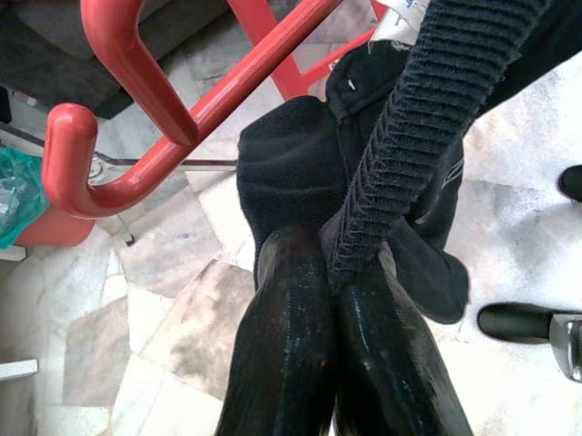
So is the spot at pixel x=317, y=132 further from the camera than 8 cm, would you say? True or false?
True
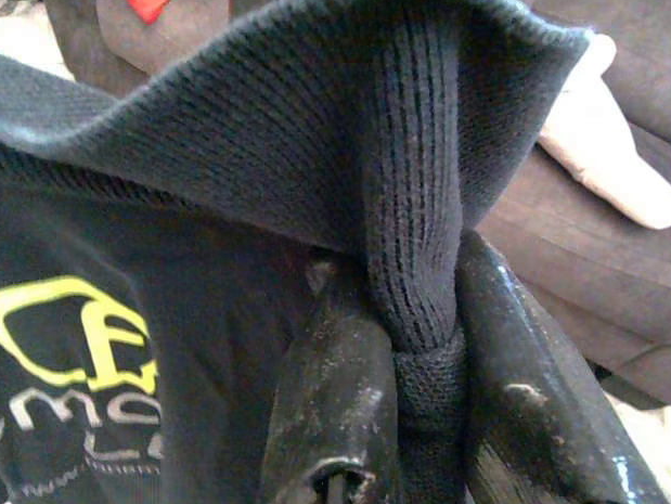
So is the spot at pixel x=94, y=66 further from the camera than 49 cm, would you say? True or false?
True
